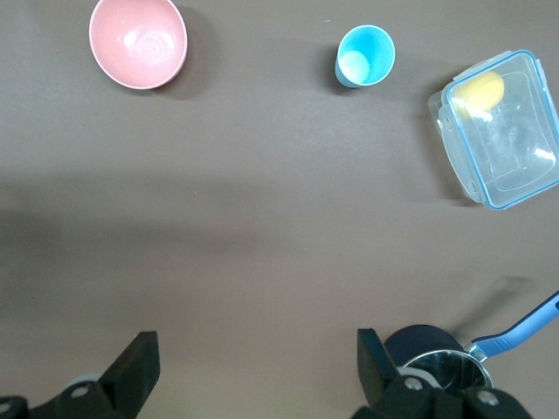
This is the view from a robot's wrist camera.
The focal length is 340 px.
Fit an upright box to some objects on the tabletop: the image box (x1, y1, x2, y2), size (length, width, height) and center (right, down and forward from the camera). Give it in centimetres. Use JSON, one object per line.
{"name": "blue cup", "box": [335, 24, 396, 88], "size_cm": [8.0, 7.2, 6.6], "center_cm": [11.8, -21.3, 48.7]}

